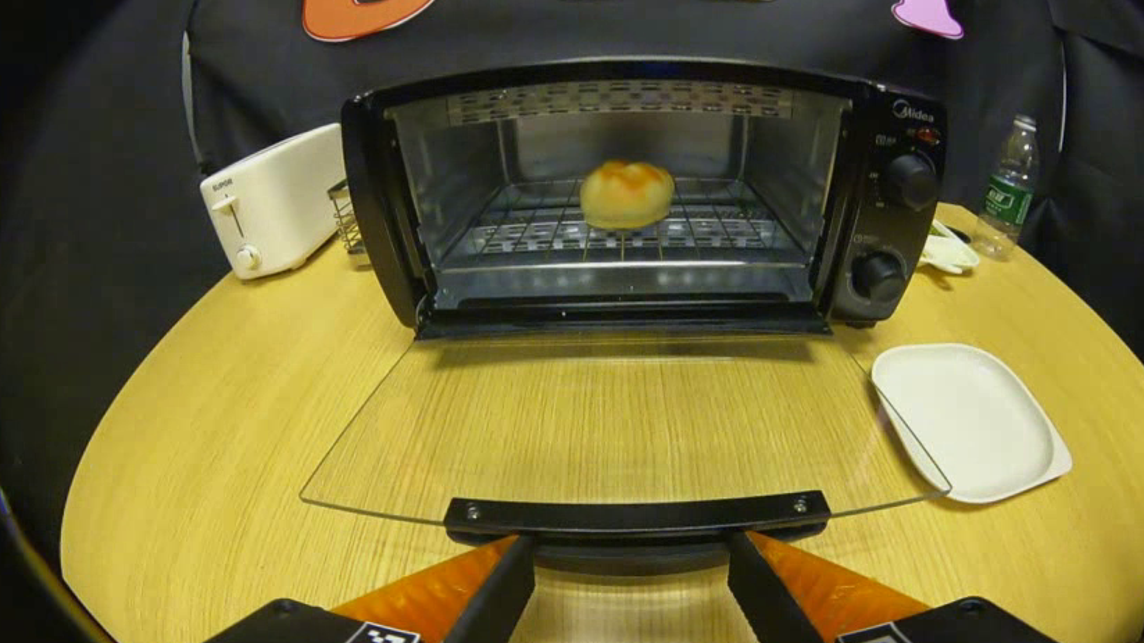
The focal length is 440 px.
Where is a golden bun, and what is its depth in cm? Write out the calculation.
Pixel: (628, 193)
Edges: (579, 195), (674, 195)
Size in pixels = 674 - 579 = 95 px
True size ≈ 6.3 cm
Depth = focal length * true size / size in pixels = 440 * 6.3 / 95 = 29.2 cm
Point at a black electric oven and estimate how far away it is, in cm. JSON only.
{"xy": [868, 203], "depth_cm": 19.7}
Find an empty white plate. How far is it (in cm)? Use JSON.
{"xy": [968, 420], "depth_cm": 20.9}
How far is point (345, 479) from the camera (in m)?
0.189
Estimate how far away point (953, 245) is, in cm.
36.1
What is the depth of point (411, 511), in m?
0.180
